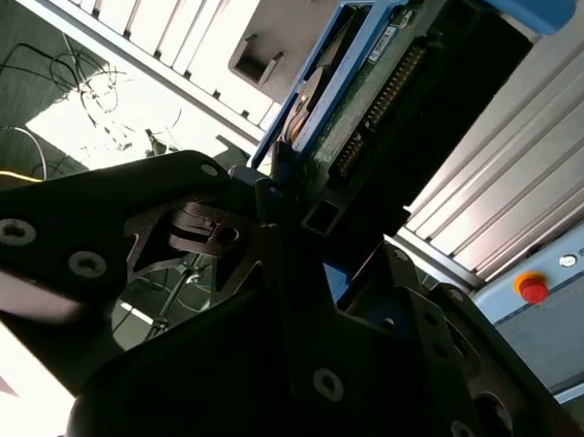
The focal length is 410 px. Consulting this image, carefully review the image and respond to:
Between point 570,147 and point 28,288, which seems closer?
point 28,288

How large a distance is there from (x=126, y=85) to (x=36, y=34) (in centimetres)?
32.3

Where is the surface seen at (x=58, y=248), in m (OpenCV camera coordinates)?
(-0.040, 0.005, 0.069)

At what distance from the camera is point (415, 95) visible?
0.346ft

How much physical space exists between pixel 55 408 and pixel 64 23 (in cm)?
51.3

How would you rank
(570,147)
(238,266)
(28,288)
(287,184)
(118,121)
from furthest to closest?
(118,121), (570,147), (287,184), (238,266), (28,288)

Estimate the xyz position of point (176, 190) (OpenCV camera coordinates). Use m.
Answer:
(-0.028, -0.007, 0.097)

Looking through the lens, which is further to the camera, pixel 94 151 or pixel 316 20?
pixel 94 151

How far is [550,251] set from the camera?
1.573 ft

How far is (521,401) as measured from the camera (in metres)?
0.100

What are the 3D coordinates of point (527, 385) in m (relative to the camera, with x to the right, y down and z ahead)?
(0.058, 0.041, 0.102)

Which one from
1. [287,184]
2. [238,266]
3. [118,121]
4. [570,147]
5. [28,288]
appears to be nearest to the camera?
[28,288]

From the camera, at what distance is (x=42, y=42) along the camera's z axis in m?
1.302

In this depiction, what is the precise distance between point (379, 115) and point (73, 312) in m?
0.086

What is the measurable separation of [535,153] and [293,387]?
19.16 inches

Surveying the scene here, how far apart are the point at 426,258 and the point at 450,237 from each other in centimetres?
4.3

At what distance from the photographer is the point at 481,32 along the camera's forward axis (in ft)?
0.325

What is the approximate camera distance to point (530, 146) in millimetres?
455

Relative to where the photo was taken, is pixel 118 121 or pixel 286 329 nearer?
pixel 286 329

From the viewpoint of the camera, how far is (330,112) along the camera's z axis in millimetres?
140

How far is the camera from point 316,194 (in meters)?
0.116

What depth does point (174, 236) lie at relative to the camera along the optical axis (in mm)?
109

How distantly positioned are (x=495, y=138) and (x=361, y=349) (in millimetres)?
441
